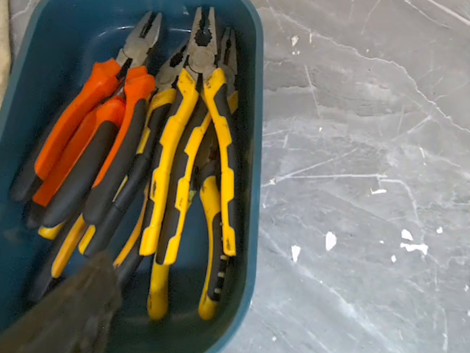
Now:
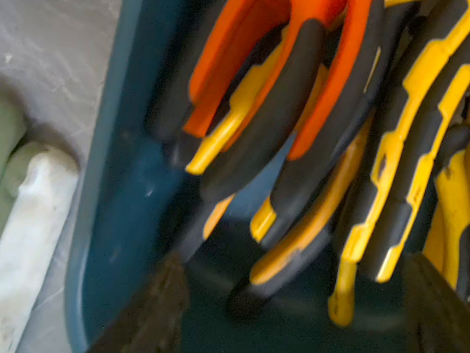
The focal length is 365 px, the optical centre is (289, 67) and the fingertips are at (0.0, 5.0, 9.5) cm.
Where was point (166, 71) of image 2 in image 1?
[21, 165]
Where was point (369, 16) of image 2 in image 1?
[135, 112]
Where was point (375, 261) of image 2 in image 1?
[162, 249]
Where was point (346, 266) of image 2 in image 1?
[155, 271]
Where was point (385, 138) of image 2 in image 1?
[154, 172]
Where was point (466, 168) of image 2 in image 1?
[215, 184]
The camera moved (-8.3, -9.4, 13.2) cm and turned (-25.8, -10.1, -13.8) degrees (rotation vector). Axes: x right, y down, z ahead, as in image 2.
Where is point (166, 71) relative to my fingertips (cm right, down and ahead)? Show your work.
In image 1: (21, 165)
Lens distortion: small, but non-square pixels can throw off triangulation
Depth ≈ 13.2 cm
Right of the camera = (x - centre x) × depth / focal length = (166 - 289) × 13.2 / 365 = -4.4 cm
Down from the camera = (y - centre y) × depth / focal length = (71 - 67) × 13.2 / 365 = 0.1 cm
Offset = (right, down, depth) - fingertips = (-4.4, 0.1, 13.2) - (0.0, 5.0, 9.5) = (-4.4, -4.9, 3.7) cm
Between the fingers? no
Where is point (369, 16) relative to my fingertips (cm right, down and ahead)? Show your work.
In image 1: (135, 112)
Lens distortion: small
Corrected for the turn = (135, 112) rotated by (25.8, 10.1, 13.8) degrees = (213, -85)
Shift in x = 213 - 369 = -156 px
Pixels from centre = 213 - 289 = -76 px
Depth = (focal length × move right - pixels from centre × move ahead) / shift = (365 × (-8.3) - (-76) × 13.2) / (-156) = (-3029.5 - (-1003.2)) / (-156) = -2026.3 / (-156) = 13.0 cm
Right of the camera = (x - centre x) × depth / focal length = (369 - 289) × 13.0 / 365 = 2.8 cm
Down from the camera = (y - centre y) × depth / focal length = (16 - 67) × 13.0 / 365 = -1.8 cm
Offset = (right, down, depth) - fingertips = (2.8, -1.8, 13.0) - (0.0, 5.0, 9.5) = (2.8, -6.8, 3.5) cm
Between the fingers? no
